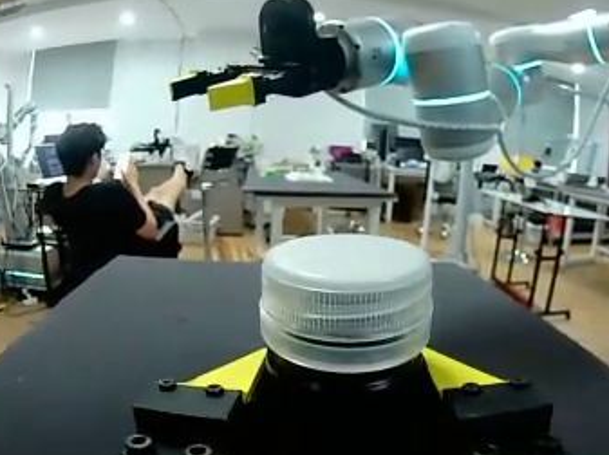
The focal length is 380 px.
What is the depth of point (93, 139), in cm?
130.7
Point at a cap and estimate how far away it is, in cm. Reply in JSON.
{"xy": [346, 297], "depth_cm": 8.0}
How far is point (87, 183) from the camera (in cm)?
133.1
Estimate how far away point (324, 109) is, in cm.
417.9
